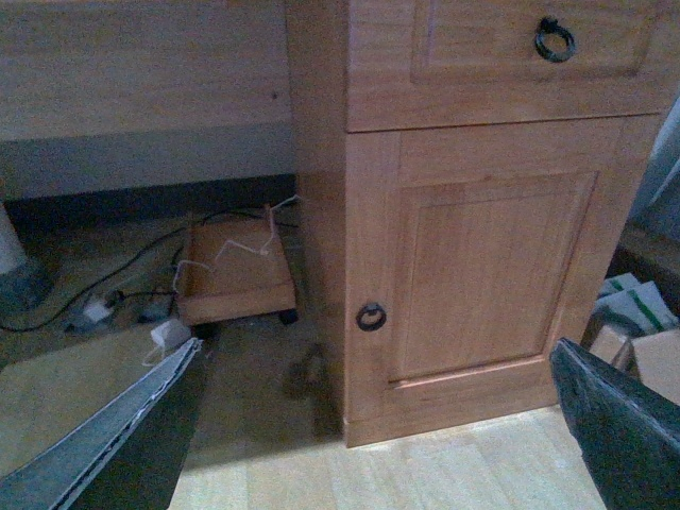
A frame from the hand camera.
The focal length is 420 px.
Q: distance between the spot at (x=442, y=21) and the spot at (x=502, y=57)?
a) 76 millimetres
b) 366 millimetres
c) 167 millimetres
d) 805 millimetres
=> a
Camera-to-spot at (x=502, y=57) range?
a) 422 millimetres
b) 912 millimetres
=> a
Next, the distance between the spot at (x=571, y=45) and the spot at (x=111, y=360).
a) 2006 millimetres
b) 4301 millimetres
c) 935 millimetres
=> c
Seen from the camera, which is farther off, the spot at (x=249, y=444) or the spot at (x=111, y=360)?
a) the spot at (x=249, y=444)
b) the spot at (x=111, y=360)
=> b
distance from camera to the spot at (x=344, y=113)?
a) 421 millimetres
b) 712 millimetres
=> a
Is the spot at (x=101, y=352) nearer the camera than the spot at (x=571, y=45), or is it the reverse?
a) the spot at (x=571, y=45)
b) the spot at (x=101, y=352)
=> a
